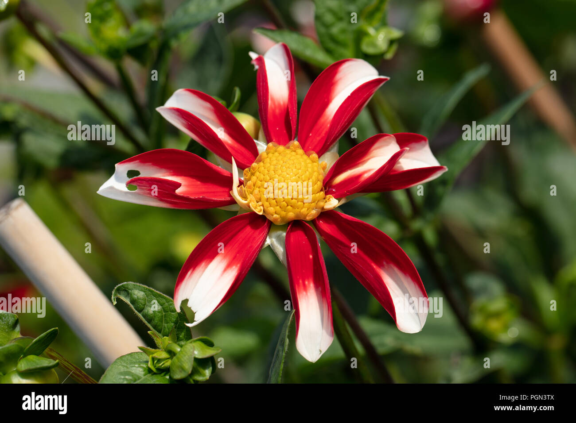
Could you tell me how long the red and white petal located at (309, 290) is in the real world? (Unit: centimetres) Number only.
3.4
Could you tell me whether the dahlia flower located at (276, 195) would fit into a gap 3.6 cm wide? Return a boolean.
False
